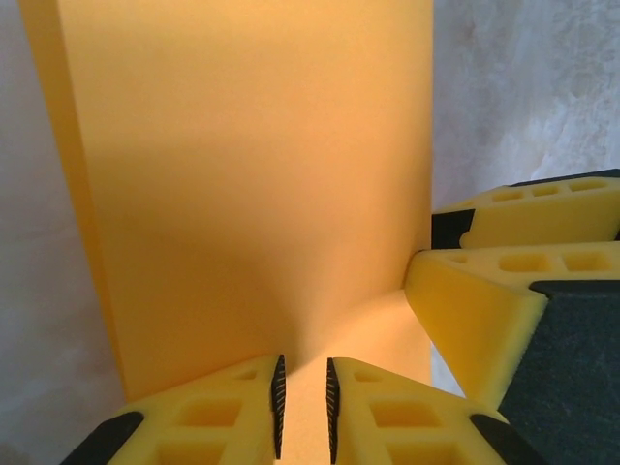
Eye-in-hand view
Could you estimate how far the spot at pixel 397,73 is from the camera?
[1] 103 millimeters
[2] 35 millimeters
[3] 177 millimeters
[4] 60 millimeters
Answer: 1
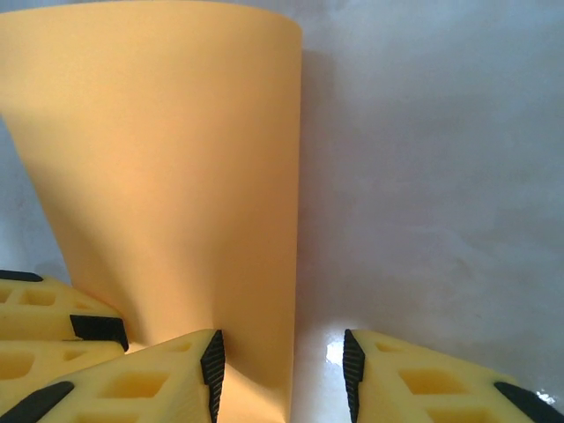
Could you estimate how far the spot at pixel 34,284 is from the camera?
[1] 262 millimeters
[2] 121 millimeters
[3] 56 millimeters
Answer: 2
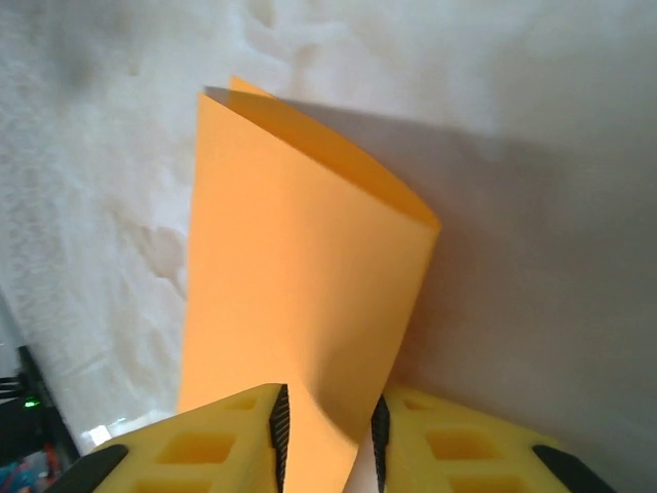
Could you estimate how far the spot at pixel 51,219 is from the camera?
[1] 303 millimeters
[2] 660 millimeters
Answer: 1
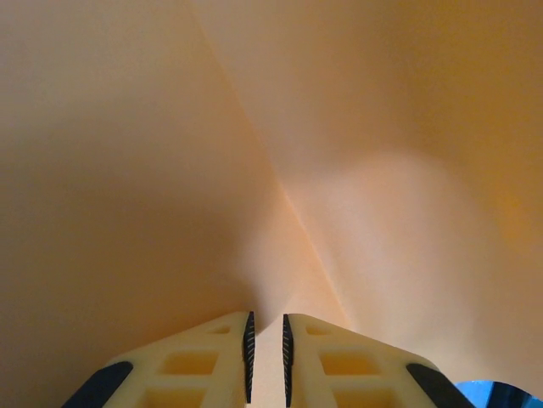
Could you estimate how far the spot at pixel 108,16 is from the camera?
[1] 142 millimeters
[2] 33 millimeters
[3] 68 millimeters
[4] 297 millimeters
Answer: 3
